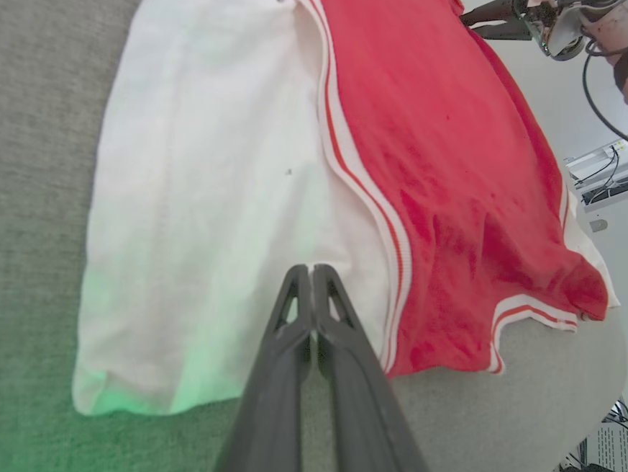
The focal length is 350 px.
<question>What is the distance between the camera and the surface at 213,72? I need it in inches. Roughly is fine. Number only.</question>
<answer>5</answer>
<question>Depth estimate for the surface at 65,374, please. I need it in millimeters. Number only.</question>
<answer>88</answer>
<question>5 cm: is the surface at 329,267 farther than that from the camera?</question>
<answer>yes</answer>
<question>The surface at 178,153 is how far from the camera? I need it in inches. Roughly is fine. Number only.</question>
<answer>4</answer>
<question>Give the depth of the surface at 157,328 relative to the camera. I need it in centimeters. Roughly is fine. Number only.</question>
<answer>10</answer>
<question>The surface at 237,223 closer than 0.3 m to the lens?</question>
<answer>yes</answer>
